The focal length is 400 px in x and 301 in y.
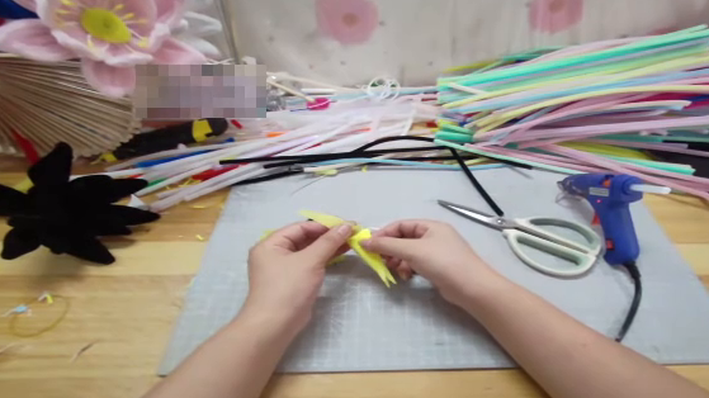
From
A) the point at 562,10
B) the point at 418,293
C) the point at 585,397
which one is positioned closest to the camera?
the point at 585,397

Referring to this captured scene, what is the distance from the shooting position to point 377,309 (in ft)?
1.05

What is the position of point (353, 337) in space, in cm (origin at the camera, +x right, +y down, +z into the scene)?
(0.0, 14.5, 30.2)

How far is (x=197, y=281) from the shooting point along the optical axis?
1.179 feet

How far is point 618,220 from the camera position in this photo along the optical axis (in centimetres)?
33.5

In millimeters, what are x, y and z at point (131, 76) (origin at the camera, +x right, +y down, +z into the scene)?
(-173, -124, 364)

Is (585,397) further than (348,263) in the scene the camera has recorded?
No

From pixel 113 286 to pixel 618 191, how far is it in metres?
0.45

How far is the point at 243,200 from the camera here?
1.441 ft

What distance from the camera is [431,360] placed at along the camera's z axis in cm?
28.0

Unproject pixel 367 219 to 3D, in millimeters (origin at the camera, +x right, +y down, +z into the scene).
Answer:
(15, 29, 407)

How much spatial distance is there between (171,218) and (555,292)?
0.38 m

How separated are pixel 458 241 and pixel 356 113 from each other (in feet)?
1.03

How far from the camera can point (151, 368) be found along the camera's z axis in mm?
303

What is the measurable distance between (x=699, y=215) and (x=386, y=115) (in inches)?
15.68

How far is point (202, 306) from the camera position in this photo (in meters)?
0.34

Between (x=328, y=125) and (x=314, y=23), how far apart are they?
168 mm

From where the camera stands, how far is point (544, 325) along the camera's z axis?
23.7cm

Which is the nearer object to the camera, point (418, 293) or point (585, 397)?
point (585, 397)

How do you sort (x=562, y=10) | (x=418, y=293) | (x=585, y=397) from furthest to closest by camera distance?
(x=562, y=10) → (x=418, y=293) → (x=585, y=397)

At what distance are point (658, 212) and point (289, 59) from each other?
527 mm

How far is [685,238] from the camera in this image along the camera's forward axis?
1.235ft

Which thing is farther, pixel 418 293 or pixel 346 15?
pixel 346 15
